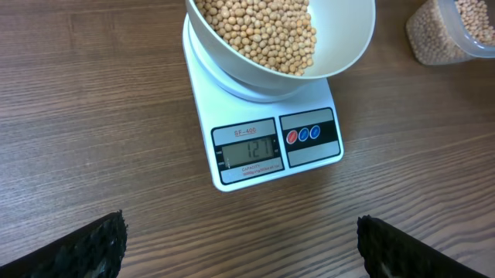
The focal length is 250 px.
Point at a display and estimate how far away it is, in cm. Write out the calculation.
Pixel: (243, 153)
Edge pixels: (223, 158), (271, 146)
Span in the image = sqrt((271 - 223)^2 + (158 - 146)^2) = 49 px
True span: about 5.1 cm
Distance = focal length * true span / span in the image = 250 * 5.1 / 49 = 26.0 cm
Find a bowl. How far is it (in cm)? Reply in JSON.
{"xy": [343, 18], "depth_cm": 24.2}
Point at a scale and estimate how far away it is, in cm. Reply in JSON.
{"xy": [272, 138], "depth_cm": 25.7}
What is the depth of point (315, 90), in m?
0.28
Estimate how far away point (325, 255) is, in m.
0.27
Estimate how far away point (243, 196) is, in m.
0.26
